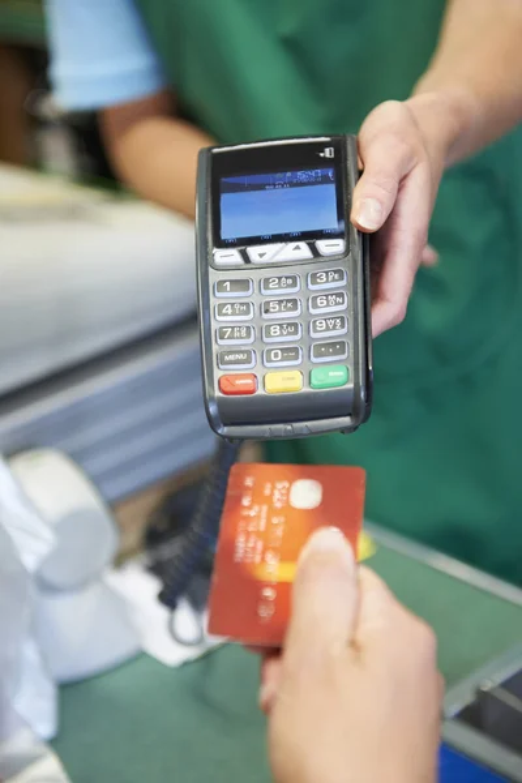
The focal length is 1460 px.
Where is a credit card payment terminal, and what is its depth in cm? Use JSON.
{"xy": [282, 290], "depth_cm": 68.5}
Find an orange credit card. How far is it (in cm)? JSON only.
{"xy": [274, 542], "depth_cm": 71.2}
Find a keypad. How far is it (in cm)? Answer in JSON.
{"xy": [282, 321], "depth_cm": 68.5}
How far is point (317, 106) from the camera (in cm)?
90.6
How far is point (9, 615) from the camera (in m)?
0.798
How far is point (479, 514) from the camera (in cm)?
100.0
